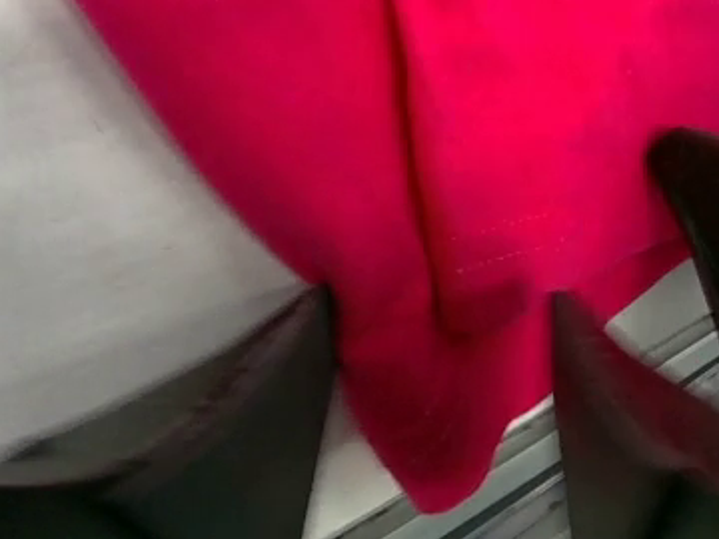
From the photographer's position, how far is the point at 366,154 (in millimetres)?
146

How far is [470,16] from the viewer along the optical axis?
0.145 metres

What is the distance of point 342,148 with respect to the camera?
14.3 centimetres

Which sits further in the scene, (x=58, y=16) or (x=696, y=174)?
(x=696, y=174)

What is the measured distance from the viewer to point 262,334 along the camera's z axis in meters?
0.120

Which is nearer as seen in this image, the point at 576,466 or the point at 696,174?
the point at 576,466

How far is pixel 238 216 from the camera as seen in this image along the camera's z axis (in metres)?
0.142

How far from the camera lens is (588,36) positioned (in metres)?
0.163

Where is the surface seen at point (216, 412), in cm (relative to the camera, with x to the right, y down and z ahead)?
(-1.5, 1.5, 9.0)

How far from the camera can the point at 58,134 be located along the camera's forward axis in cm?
12.4

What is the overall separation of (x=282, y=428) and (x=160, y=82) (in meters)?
0.057

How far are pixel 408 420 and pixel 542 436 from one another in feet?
0.171

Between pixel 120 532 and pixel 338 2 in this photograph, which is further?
pixel 338 2

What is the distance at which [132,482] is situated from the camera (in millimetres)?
67

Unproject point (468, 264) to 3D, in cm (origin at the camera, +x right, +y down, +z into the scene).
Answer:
(2.2, -0.1, 15.9)

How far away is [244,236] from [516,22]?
0.067 metres

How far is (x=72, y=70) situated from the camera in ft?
0.403

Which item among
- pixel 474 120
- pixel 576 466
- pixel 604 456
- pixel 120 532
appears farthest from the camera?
pixel 474 120

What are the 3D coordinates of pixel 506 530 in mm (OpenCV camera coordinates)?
(37, 66, 200)

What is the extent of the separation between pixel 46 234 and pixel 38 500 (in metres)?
0.082

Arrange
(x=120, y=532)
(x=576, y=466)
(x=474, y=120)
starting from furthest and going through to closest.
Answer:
(x=474, y=120) > (x=576, y=466) > (x=120, y=532)

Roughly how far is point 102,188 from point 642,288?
13.5cm
